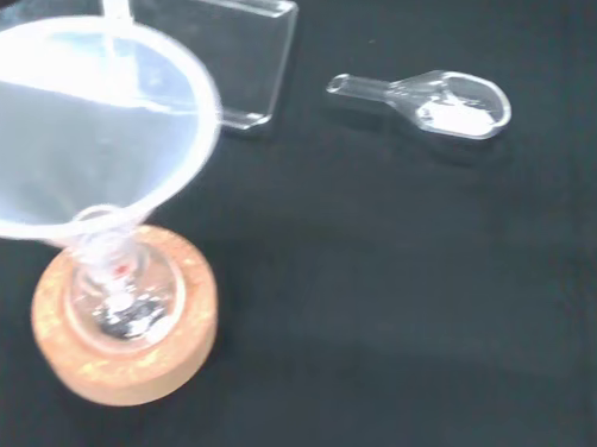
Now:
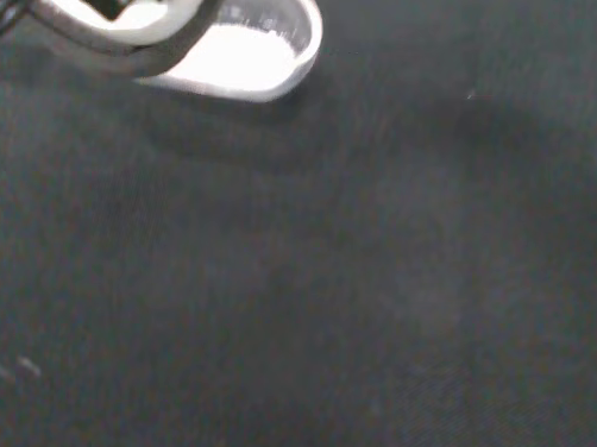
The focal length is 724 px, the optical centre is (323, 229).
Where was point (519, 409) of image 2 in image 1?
out of view
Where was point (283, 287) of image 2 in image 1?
[505, 213]
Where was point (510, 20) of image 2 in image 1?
[590, 98]
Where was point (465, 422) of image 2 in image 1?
[587, 267]
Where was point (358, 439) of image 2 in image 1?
[544, 271]
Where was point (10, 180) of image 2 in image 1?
[384, 167]
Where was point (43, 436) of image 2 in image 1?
[423, 265]
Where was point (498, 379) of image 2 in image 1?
out of view
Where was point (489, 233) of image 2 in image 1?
[590, 194]
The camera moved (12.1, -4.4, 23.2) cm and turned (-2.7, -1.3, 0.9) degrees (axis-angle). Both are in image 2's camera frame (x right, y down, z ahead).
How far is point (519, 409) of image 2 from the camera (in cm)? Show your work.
In image 1: out of view, so can't triangulate
Depth by eye ≈ 16.6 cm
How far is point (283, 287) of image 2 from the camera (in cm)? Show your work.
In image 1: (505, 213)
Lens distortion: small
Corrected for the turn = (505, 213) rotated by (2.7, 1.3, -0.9) degrees = (522, 176)
Shift in x = 522 - 283 = 239 px
Pixels from centre = 522 - 323 = 199 px
Depth = (focal length · move right - pixels from centre · move ahead) / shift = (724 · 12.1 - 199 · 23.2) / 239 = (8760.4 - 4616.8) / 239 = 4143.6 / 239 = 17.3 cm
